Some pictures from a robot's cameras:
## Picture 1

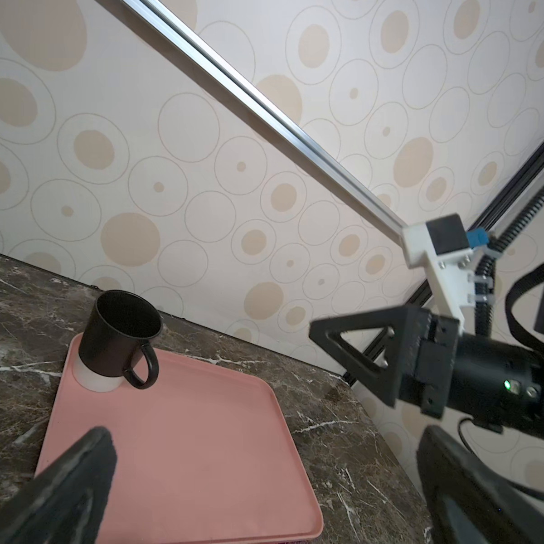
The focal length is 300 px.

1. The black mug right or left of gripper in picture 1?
left
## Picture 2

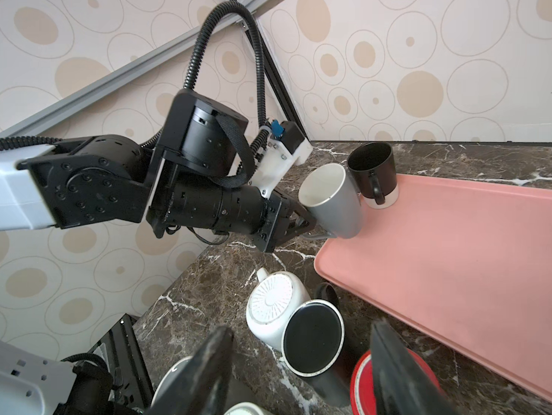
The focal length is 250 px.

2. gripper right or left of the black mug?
left
